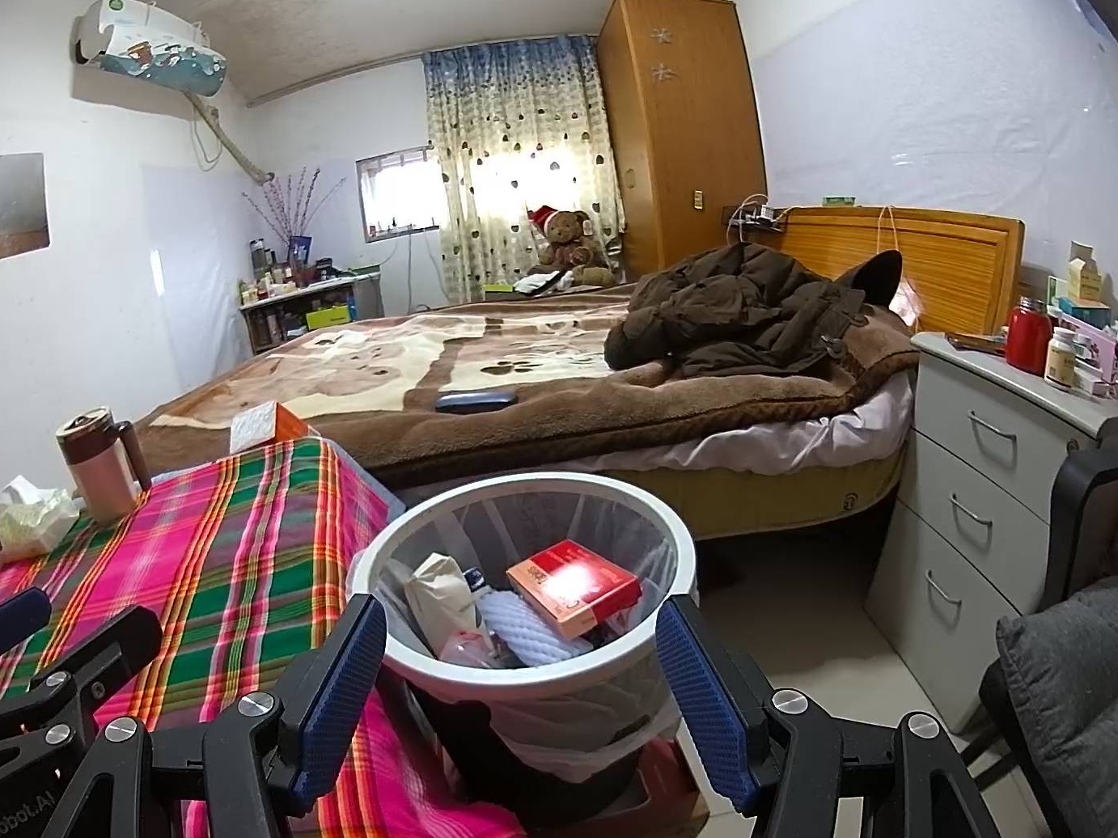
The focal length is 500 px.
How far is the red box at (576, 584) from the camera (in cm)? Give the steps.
Real size ≈ 6.2 cm
Endpoints: (536, 608), (613, 563)
Apparent size = √((613 - 536)² + (608 - 563)²) = 89 px
Depth = focal length · real size / apparent size = 500 · 6.2 / 89 = 34.8 cm
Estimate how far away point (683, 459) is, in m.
0.716
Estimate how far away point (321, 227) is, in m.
2.540
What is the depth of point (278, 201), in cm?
243.1
